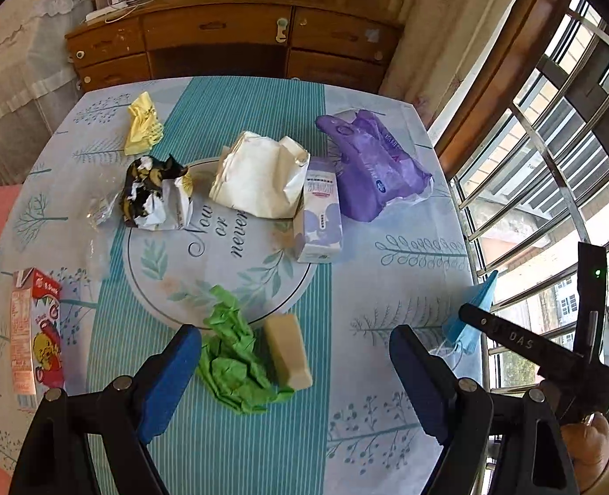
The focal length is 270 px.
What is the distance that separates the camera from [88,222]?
0.778 ft

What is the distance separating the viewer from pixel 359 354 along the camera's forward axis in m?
0.228

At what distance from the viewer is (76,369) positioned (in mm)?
171

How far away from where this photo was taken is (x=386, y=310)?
251 millimetres

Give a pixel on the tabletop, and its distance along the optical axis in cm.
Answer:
(381,421), 20.3 cm

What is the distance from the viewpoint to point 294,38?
0.664 meters

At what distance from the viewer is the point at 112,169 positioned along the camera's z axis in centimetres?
27.2

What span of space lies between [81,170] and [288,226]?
11.72 inches

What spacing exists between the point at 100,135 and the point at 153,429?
1.362ft

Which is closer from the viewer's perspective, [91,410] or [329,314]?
[91,410]

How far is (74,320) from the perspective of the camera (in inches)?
7.49

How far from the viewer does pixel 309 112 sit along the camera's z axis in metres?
0.363

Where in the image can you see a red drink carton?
[36,333]

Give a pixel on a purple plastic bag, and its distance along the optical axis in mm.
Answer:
(375, 166), 245 mm

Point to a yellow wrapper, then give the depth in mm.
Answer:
(144,124), 262 mm

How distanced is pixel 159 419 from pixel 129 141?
1.004 ft

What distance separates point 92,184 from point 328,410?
1.204 feet

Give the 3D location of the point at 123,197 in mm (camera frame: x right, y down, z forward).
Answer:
(-167, -48, 208)

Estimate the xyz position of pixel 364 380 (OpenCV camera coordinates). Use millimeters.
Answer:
(55, 118, 219)

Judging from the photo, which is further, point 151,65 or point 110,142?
point 151,65

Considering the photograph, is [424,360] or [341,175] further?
[341,175]

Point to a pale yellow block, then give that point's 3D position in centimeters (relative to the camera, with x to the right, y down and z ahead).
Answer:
(289, 351), at (-1.0, 7.3, 18.1)

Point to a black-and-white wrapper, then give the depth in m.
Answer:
(157, 197), 0.217 m
